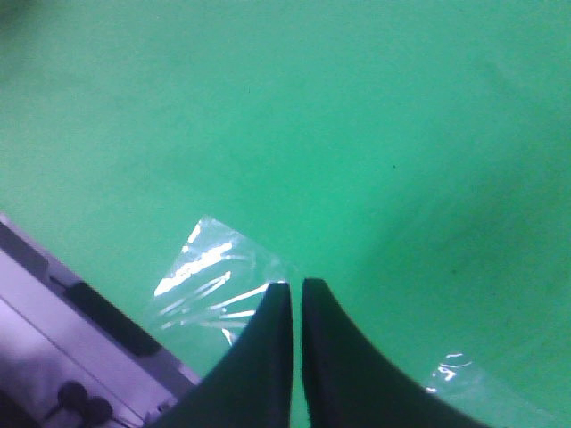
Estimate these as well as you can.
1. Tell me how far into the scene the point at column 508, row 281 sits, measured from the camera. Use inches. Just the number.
8.6
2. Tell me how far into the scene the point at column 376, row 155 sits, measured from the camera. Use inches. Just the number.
8.8
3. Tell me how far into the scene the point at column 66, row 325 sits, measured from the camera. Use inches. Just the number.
19.7
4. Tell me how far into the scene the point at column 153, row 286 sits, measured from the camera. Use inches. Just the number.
9.7
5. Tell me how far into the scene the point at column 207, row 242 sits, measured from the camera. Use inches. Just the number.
9.5
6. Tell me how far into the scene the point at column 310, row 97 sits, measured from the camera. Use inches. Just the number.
8.9
